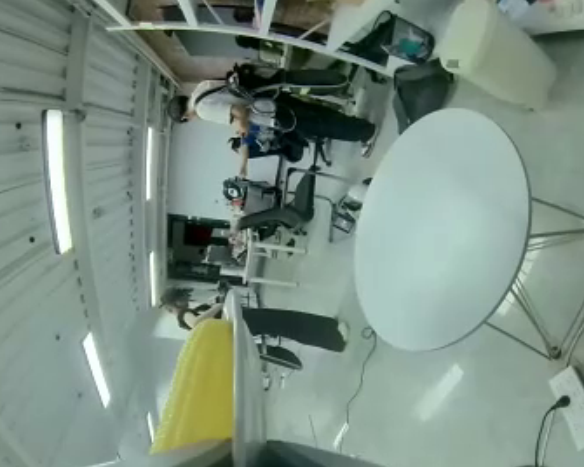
Which lies at a shorter distance from the camera: the spot at pixel (x=344, y=108) or the spot at pixel (x=161, y=84)?
The spot at pixel (x=344, y=108).
Which lies at a shorter distance from the camera: the spot at pixel (x=131, y=86) or the spot at pixel (x=335, y=356)?
The spot at pixel (x=335, y=356).
Which lies at a shorter distance from the camera: the spot at pixel (x=248, y=197) or the spot at pixel (x=468, y=215)?
The spot at pixel (x=468, y=215).
i need the depth for the spot at pixel (x=56, y=462)
Report lengths in meters. A rough figure will do.
About 1.4 m.
